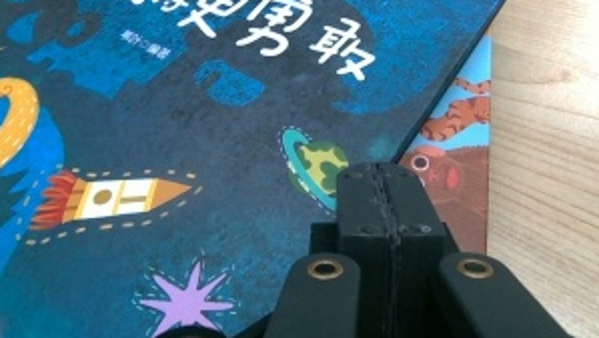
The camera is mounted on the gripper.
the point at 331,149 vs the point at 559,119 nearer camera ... The point at 331,149
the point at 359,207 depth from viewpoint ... 8.2 cm
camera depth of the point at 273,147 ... 11.7 cm
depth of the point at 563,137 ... 14.0 cm
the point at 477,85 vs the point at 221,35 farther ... The point at 221,35
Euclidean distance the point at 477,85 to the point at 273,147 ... 6.8 cm
